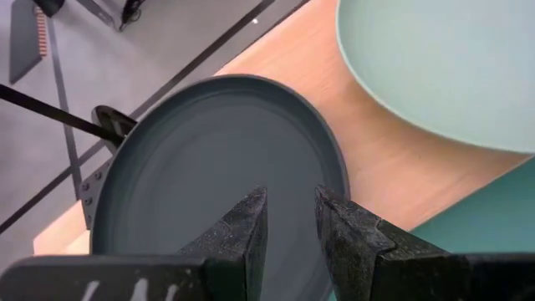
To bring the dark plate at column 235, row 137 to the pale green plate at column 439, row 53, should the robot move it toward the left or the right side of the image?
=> right
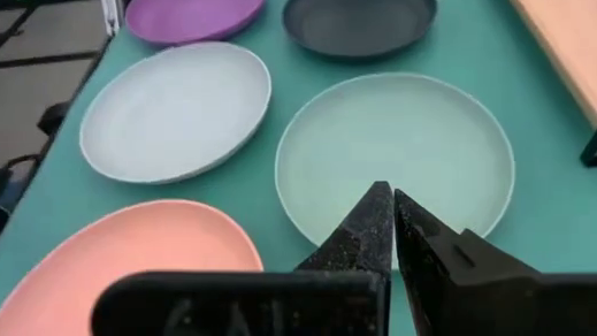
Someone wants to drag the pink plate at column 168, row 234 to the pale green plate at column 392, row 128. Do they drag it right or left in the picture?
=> right
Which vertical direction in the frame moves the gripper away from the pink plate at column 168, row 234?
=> up
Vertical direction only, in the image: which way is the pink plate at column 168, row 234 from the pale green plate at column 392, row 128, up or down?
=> down
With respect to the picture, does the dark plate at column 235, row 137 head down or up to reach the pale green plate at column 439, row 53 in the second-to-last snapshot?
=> up
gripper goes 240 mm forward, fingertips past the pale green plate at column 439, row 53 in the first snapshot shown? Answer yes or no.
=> yes
